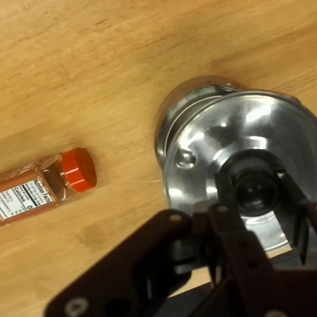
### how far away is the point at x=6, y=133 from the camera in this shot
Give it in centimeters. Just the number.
34.7

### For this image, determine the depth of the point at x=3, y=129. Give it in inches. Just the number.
13.6

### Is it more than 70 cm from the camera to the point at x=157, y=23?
No.

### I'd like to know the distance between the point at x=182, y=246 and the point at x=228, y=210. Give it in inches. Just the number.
0.9

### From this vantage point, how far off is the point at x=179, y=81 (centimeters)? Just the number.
32.7

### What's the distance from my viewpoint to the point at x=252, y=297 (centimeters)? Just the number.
7.1

